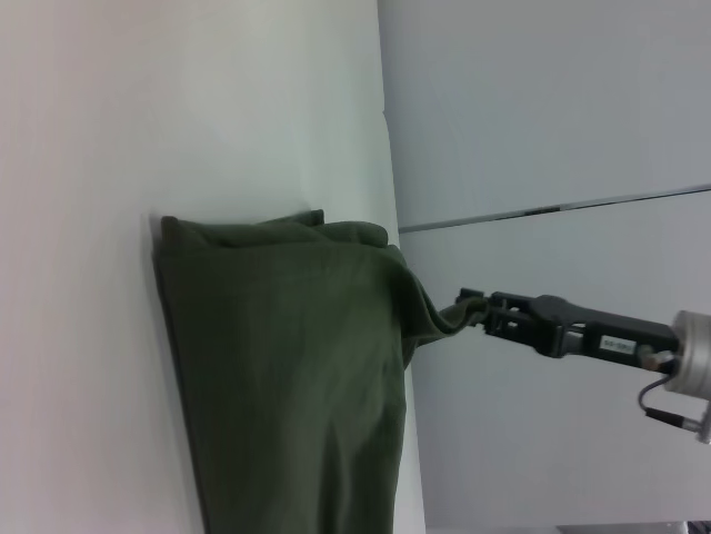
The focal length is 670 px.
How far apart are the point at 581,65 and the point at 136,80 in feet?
2.30

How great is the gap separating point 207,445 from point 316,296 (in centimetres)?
8.5

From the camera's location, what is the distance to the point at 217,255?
27.4cm

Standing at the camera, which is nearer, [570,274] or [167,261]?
[167,261]

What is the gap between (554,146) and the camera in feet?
2.75

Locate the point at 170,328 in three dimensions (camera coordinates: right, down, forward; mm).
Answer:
(-74, 24, 282)

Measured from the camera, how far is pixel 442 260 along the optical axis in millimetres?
859

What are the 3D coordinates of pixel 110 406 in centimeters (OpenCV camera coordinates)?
(-8.3, 4.7, 23.7)

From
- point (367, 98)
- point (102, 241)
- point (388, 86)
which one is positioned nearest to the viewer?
point (102, 241)

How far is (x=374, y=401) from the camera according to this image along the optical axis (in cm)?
38.5

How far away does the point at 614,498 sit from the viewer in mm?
795

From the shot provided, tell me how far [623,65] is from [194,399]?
744 millimetres

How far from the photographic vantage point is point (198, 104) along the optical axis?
13.16 inches

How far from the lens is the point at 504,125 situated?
0.86 metres

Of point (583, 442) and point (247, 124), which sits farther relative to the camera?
point (583, 442)

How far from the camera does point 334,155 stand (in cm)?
59.0

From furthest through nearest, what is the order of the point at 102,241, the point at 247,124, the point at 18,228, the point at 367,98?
the point at 367,98
the point at 247,124
the point at 102,241
the point at 18,228

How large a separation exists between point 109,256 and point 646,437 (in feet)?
2.33

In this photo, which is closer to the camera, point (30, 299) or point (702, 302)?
point (30, 299)

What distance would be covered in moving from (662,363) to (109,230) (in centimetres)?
43.9

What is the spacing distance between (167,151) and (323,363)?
12.2cm

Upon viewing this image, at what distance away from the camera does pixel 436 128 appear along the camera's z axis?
0.88 m

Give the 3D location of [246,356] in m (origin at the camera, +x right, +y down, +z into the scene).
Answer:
(-0.042, 0.035, 0.279)
